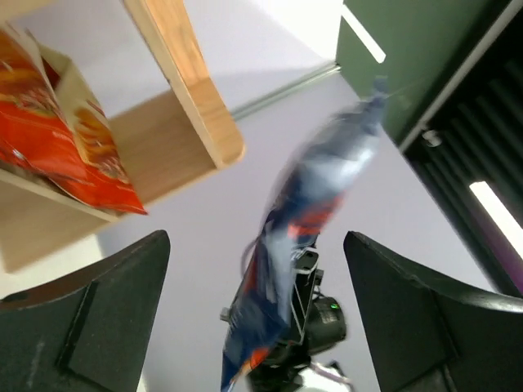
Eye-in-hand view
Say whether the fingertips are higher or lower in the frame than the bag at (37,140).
lower

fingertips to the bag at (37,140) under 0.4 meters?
yep

